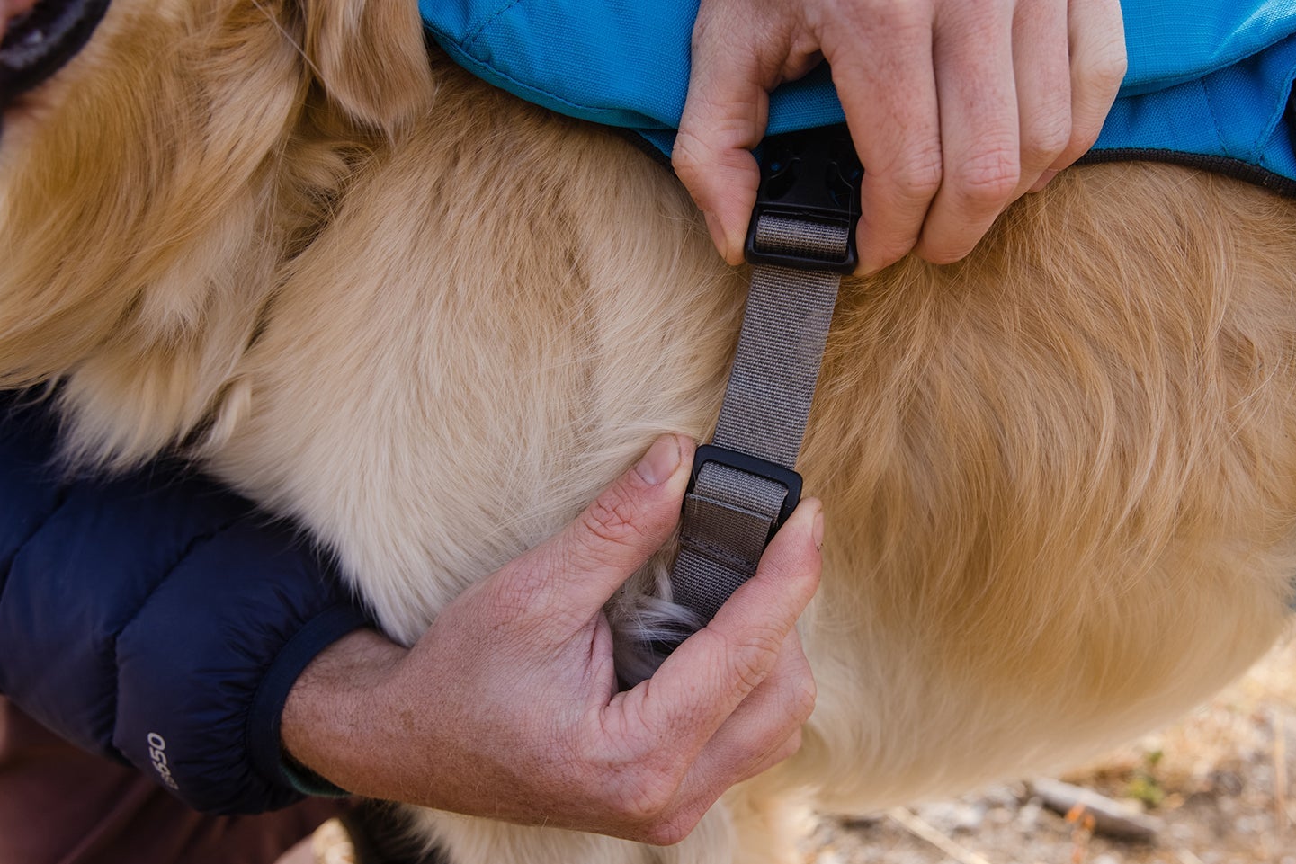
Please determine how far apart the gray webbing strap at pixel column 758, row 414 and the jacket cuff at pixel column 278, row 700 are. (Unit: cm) 17.7 cm
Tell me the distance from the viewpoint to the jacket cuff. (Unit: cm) 45.7 cm
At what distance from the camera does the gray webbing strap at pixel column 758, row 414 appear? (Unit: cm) 42.3 cm
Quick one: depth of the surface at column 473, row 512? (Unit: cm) 44.0 cm
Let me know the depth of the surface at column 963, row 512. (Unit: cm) 47.0 cm
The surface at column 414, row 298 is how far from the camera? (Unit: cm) 43.4 cm
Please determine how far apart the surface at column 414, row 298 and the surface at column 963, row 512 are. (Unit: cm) 18.5 cm
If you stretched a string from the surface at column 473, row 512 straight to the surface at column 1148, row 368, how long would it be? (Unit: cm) 21.1 cm
